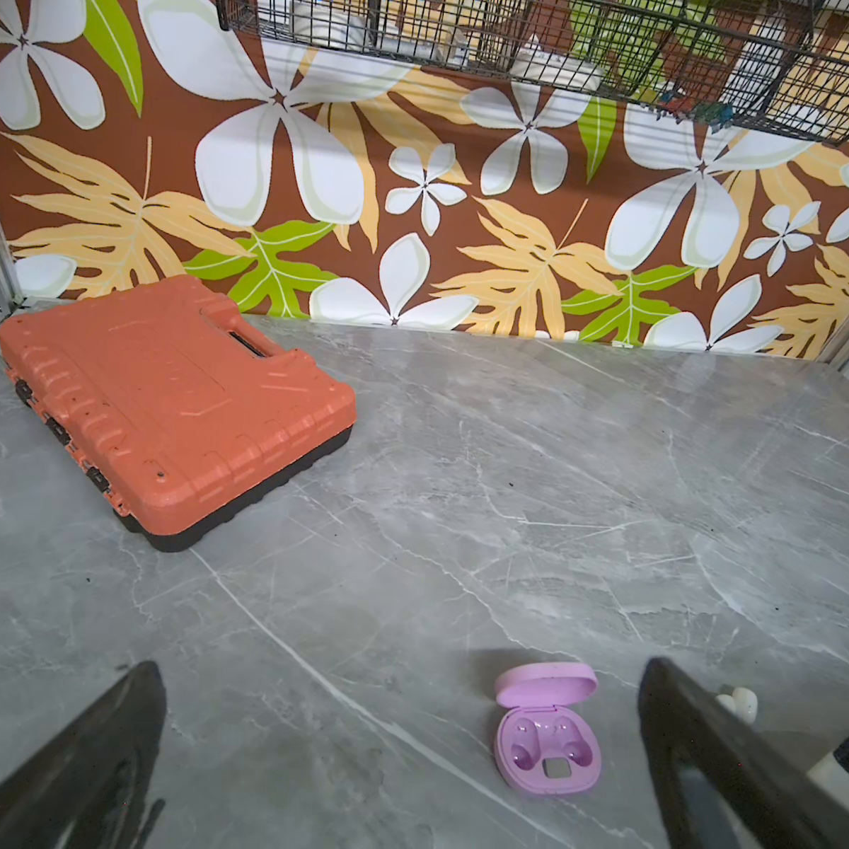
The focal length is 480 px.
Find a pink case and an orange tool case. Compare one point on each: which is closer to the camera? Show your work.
Pink case: pixel (541, 729), depth ~ 27.0 cm
Orange tool case: pixel (187, 414), depth ~ 36.3 cm
Comparison: 27.0 < 36.3
Answer: pink case
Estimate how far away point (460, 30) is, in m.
0.46
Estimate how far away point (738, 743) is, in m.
0.07
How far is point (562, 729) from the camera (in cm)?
27.1
